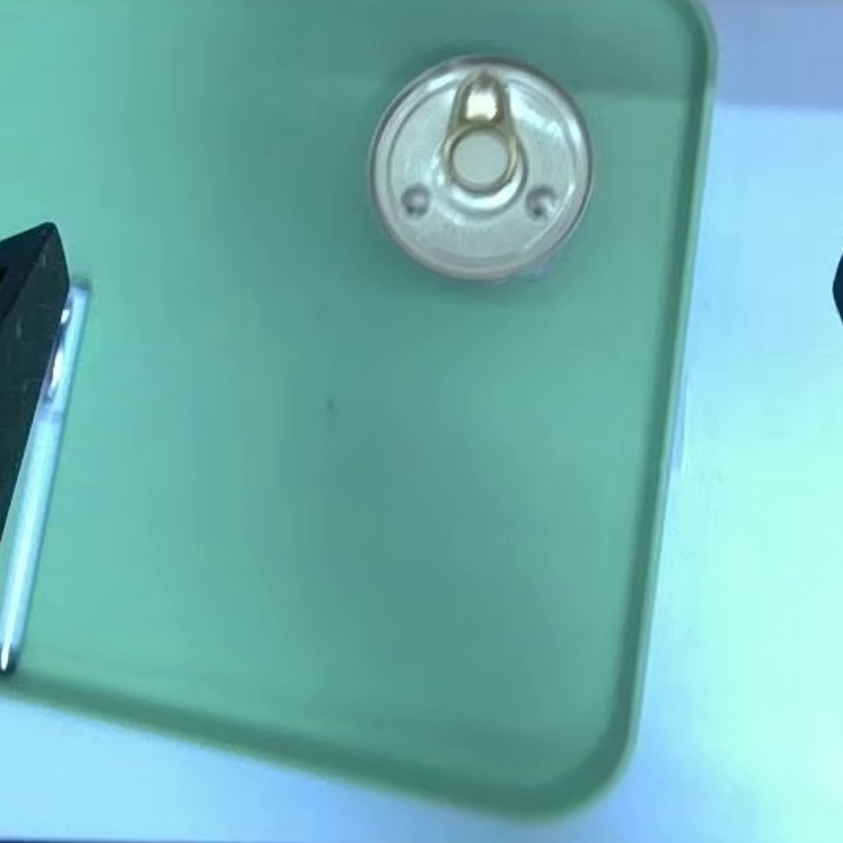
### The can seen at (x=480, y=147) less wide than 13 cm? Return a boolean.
true

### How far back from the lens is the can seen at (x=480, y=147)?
11.7 in

